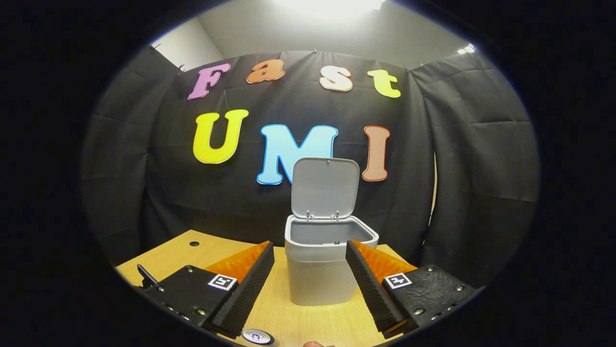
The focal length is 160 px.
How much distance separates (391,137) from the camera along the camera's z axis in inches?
27.23

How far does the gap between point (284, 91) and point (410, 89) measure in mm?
781

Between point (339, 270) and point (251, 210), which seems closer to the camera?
point (339, 270)

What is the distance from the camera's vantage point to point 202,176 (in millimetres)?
631

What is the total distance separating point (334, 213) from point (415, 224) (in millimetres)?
591

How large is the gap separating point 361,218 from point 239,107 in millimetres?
890

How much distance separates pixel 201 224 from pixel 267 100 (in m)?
0.82

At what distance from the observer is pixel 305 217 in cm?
44.1

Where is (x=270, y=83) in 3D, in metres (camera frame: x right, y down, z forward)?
(-0.209, -0.569, 0.643)

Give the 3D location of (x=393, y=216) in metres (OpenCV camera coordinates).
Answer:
(0.464, 0.237, 0.732)

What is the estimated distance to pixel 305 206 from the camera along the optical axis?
43.9 centimetres

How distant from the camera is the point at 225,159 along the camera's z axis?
0.62 meters

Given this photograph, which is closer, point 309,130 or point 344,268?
point 344,268

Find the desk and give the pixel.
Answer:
(308, 323)

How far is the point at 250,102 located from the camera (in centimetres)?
63.8

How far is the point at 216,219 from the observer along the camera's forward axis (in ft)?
2.17

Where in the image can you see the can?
(257,336)

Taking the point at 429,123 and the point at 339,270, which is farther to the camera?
the point at 429,123

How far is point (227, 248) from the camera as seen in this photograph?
22.74 inches

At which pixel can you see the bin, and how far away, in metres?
(320, 270), 0.257 metres

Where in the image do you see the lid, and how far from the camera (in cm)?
(325,188), 43.5 cm
